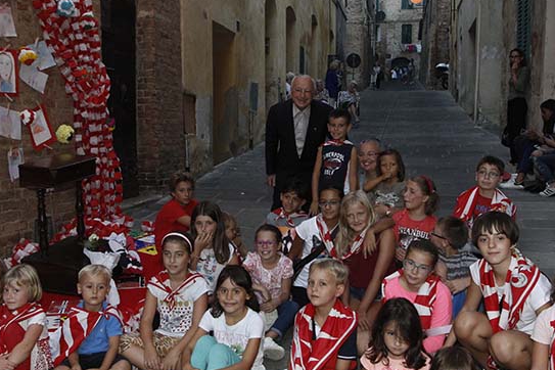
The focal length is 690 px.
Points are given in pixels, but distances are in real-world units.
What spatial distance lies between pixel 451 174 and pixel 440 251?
5.42 meters

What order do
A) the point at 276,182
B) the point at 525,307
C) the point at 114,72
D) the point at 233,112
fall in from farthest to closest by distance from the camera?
1. the point at 233,112
2. the point at 114,72
3. the point at 276,182
4. the point at 525,307

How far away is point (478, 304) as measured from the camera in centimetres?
408

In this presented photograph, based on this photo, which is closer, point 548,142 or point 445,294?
point 445,294

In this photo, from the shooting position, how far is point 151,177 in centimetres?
933

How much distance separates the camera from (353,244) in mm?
4796

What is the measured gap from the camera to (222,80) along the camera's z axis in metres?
13.0

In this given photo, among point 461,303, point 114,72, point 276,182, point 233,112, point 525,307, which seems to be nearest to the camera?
point 525,307

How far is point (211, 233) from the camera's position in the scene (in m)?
4.82

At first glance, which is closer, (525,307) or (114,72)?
(525,307)

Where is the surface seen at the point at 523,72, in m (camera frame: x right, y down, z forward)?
(3.73, -1.72, 10.90)

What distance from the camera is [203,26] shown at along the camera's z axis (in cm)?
1085

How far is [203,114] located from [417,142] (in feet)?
15.4

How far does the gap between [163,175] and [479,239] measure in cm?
628

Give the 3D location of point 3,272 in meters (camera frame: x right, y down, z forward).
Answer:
(-1.63, 0.52, 4.01)

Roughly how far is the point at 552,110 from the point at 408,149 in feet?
12.8

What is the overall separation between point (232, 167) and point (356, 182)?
638cm

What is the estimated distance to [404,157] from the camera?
11.7 meters

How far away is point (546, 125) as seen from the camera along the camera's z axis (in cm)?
894

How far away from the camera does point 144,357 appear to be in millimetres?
3975

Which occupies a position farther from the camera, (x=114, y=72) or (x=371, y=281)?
(x=114, y=72)

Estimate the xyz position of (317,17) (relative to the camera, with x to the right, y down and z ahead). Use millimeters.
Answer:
(1375, -5851, 24497)

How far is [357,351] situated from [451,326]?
537 millimetres
